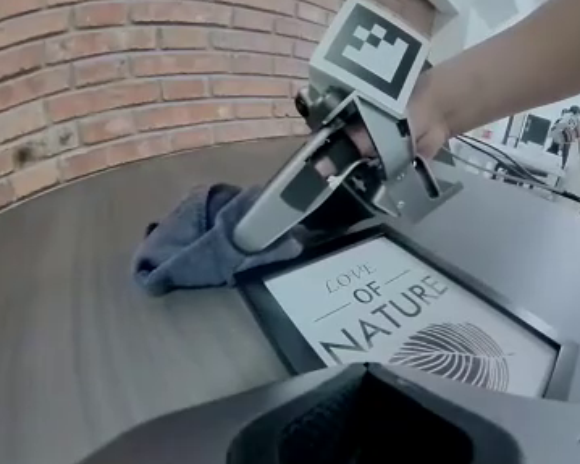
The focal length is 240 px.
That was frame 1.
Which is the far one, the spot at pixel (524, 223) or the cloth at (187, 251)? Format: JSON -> {"estimate": "spot at pixel (524, 223)"}
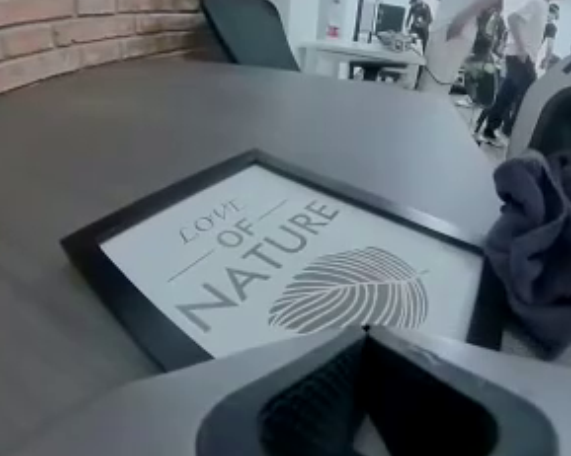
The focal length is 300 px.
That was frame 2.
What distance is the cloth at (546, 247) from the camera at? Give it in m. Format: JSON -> {"estimate_m": 0.107}
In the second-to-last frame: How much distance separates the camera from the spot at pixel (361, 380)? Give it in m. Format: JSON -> {"estimate_m": 0.089}
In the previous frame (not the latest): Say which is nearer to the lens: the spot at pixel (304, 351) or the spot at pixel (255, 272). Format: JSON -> {"estimate": "spot at pixel (304, 351)"}
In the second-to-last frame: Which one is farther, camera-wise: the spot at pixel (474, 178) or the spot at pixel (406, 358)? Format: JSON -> {"estimate": "spot at pixel (474, 178)"}
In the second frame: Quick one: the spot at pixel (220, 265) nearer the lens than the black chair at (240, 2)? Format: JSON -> {"estimate": true}
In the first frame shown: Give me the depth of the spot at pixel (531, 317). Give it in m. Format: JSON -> {"estimate_m": 0.117}
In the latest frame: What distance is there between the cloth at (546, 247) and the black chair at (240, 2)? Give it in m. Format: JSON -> {"estimate_m": 1.110}
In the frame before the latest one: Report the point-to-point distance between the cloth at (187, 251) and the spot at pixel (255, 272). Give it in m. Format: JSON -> {"estimate_m": 0.051}
